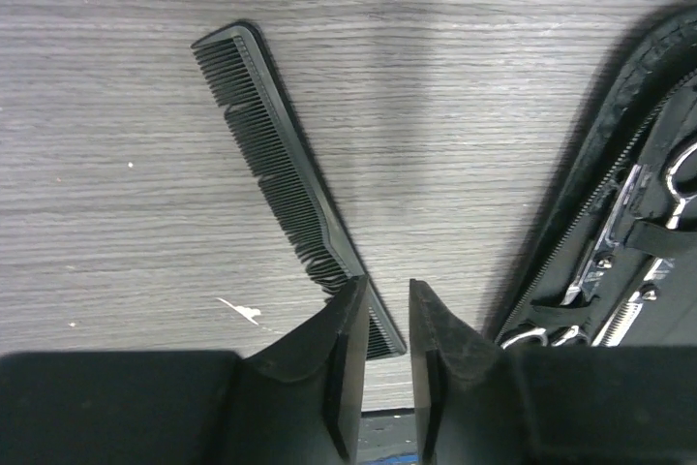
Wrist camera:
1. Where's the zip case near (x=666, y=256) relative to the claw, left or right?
right
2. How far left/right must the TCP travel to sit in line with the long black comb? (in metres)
left 0.045 metres
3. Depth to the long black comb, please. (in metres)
0.126 metres
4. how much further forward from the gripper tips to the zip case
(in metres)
0.031 metres
